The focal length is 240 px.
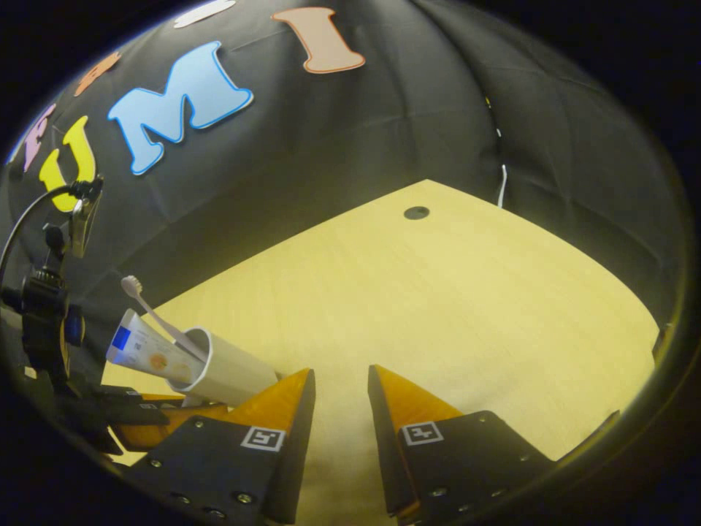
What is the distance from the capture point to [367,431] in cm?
16.9

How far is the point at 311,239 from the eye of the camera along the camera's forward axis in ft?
1.714

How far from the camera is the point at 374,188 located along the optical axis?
0.559m

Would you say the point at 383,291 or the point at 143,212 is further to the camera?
the point at 143,212

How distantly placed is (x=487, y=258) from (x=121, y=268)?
88.8cm

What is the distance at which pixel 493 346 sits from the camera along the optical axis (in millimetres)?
203

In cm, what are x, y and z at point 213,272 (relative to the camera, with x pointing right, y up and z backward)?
(-36.2, -2.2, -56.7)

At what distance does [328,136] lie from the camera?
458 mm

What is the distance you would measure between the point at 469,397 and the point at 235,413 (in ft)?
0.644

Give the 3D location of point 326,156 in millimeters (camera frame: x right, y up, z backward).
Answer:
(-47, 267, -483)

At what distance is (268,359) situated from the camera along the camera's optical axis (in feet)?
0.915

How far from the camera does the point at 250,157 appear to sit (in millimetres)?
435

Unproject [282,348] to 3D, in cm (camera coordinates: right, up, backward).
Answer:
(-8.7, -12.6, -28.7)

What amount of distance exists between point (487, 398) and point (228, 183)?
0.595 m

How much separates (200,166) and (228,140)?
0.089 metres

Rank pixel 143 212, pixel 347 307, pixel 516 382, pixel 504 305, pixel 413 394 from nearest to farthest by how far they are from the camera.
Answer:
pixel 413 394
pixel 516 382
pixel 504 305
pixel 347 307
pixel 143 212

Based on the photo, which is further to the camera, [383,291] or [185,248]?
[185,248]

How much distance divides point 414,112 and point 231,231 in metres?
0.550

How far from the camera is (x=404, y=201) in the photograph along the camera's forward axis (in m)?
0.522

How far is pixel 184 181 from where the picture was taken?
0.418m

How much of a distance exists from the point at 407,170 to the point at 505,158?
0.288 m

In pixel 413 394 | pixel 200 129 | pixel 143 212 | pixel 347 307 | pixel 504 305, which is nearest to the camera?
pixel 413 394

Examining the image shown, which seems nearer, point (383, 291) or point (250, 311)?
point (383, 291)
